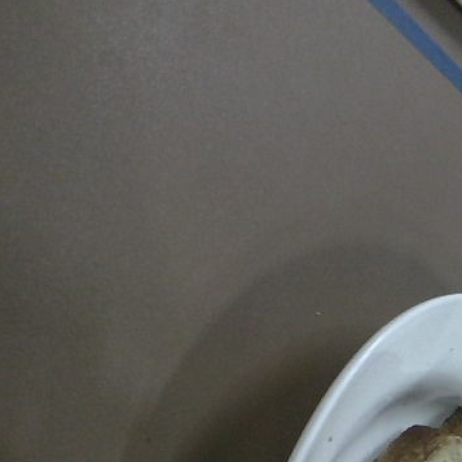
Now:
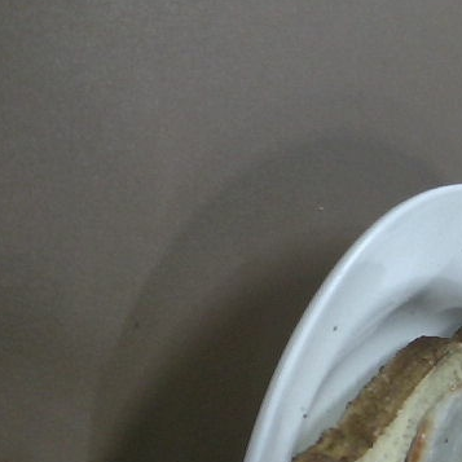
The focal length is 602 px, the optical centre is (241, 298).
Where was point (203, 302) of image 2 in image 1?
[209, 412]
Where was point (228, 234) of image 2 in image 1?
[232, 347]
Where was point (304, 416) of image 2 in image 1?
out of view
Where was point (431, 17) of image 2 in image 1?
[421, 124]
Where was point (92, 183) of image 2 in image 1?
[110, 315]
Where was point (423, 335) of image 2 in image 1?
[415, 424]
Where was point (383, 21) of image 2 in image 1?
[376, 135]
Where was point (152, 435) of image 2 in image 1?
out of view
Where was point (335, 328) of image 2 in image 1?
[331, 438]
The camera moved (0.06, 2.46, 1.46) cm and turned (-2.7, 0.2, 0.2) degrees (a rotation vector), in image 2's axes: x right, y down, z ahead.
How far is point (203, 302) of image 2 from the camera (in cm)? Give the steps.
In image 1: (209, 412)
Lens distortion: small
With the camera's turn undone = (209, 412) rotated by (2.7, -0.2, -0.2) degrees = (207, 383)
Parallax in y = 383 - 302 = 81 px
Pixels from centre = 383 - 298 = 85 px
Depth = (focal length * move down - pixels from centre * move ahead) / parallax = (602 * 2.46 - 85 * 1.46) / 81 = (1480.92 - 124.1) / 81 = 1356.82 / 81 = 16.8 cm
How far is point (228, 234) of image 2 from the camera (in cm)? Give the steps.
In image 1: (232, 347)
Lens distortion: small
With the camera's turn undone = (232, 347) rotated by (2.7, -0.2, -0.2) degrees = (230, 319)
Parallax in y = 319 - 234 = 85 px
Pixels from centre = 319 - 298 = 21 px
Depth = (focal length * move down - pixels from centre * move ahead) / parallax = (602 * 2.46 - 21 * 1.46) / 85 = (1480.92 - 30.66) / 85 = 1450.26 / 85 = 17.1 cm
